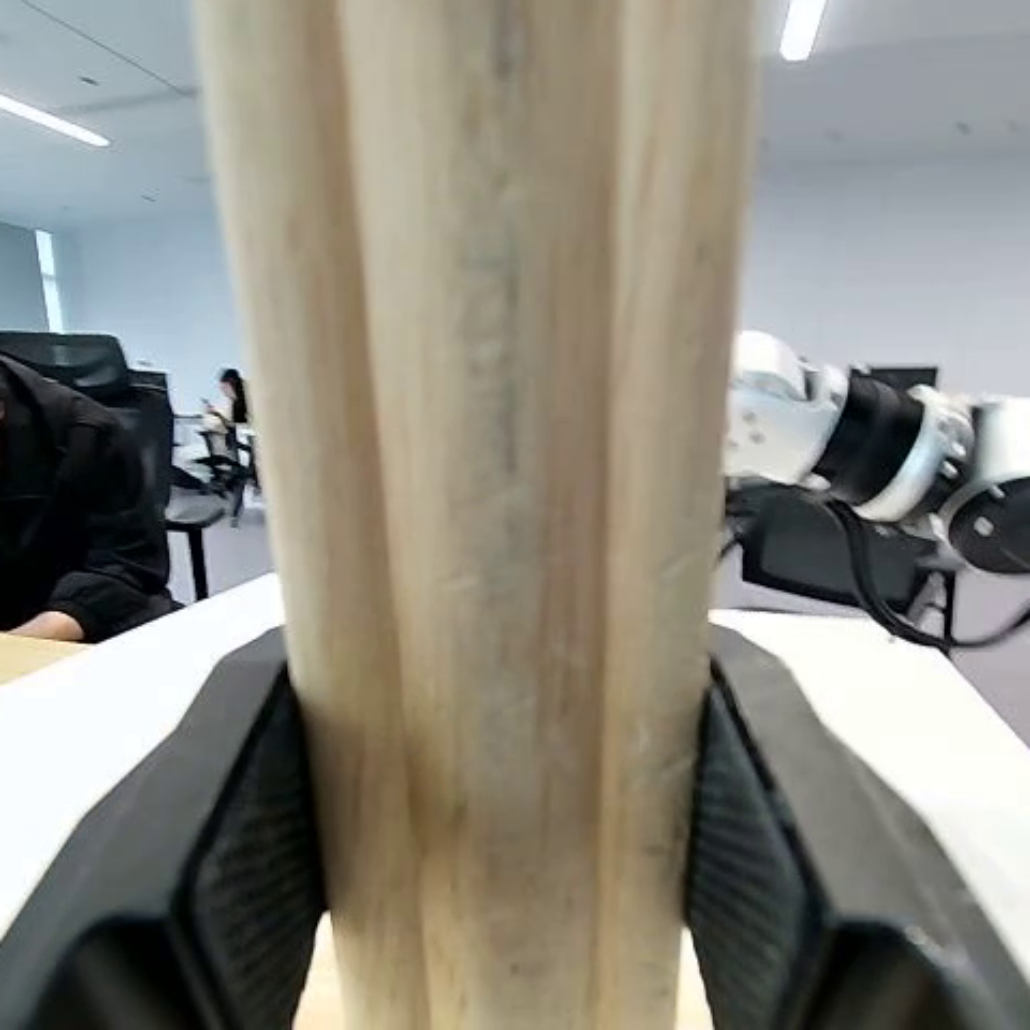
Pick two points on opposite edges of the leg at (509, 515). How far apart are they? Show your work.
Physical size ≈ 4.4 cm
Edges: (271, 515), (717, 515)
Size in pixels = 717 - 271 = 446 px
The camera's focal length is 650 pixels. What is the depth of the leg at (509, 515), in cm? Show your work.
Distance = focal length * physical size / size in pixels = 650 * 4.4 / 446 = 6.4 cm
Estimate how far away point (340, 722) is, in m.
0.069
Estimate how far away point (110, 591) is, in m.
1.085
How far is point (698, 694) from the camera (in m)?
0.068
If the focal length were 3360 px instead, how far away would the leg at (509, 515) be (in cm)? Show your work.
Distance = focal length * physical size / size in pixels = 3360 * 4.4 / 446 = 33.1 cm
